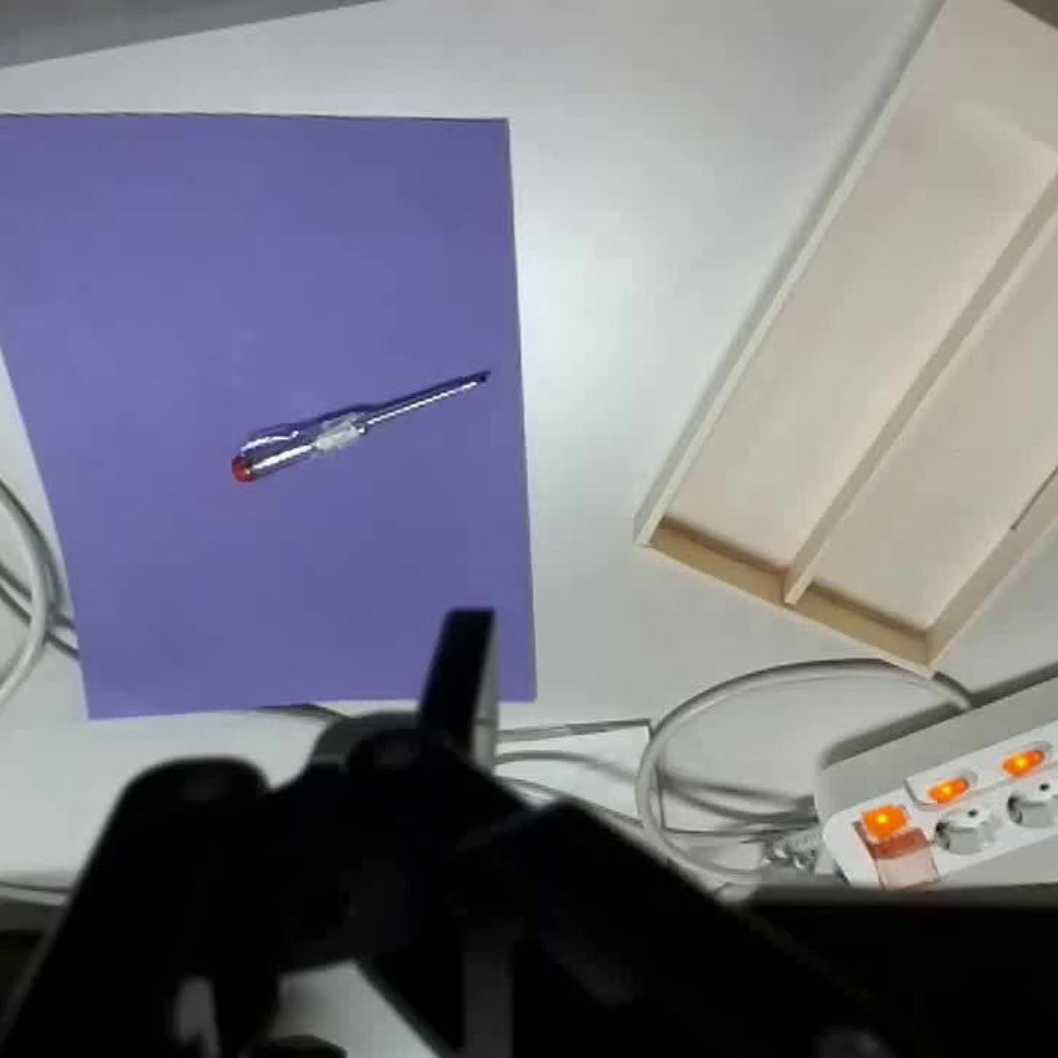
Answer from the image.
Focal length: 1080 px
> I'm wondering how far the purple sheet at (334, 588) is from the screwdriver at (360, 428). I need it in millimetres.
104 millimetres
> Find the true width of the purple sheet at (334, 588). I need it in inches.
10.1 inches
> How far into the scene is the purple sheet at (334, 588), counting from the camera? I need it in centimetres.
60.0 centimetres
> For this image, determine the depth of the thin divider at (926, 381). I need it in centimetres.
51.1 centimetres
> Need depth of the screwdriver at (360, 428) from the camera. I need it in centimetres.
54.6 centimetres
